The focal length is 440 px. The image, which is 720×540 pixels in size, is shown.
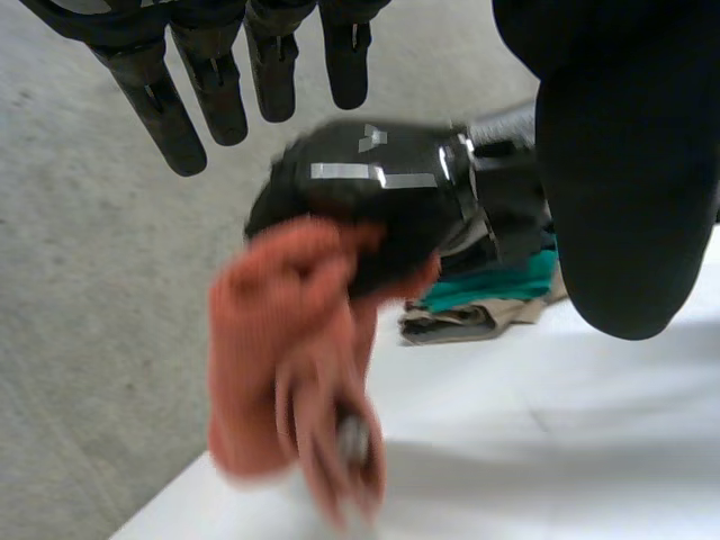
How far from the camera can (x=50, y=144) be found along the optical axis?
61.3 centimetres

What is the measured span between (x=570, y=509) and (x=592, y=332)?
0.245 m

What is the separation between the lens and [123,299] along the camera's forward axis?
0.645 m

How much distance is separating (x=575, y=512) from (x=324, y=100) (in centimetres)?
96.3

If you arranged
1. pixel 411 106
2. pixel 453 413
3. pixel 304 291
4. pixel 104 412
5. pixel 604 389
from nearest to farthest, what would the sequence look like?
pixel 304 291 → pixel 604 389 → pixel 453 413 → pixel 104 412 → pixel 411 106

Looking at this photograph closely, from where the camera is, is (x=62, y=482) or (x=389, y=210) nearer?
(x=389, y=210)

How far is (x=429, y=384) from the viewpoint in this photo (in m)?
0.565

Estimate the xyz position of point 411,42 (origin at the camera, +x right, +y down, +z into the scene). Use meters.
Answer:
(0.158, -0.732, 1.386)

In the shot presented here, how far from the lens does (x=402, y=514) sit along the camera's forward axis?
1.265 feet

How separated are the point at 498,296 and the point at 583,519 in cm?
33.3

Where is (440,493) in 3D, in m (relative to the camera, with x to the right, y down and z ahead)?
(0.070, 0.194, 0.389)

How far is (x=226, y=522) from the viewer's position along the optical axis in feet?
1.606

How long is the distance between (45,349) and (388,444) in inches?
17.95

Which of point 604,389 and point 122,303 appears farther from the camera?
point 122,303

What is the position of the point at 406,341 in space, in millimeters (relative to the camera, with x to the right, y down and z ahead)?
(75, 111, 727)

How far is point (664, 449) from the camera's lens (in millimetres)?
328

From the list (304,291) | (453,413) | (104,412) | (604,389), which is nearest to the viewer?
(304,291)

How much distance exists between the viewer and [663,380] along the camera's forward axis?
390mm

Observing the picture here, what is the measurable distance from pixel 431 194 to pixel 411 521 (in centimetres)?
28.2

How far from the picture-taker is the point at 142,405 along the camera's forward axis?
0.639m

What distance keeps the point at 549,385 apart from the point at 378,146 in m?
0.322

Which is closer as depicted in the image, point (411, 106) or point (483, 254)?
point (483, 254)

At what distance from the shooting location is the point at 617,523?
29.3 cm
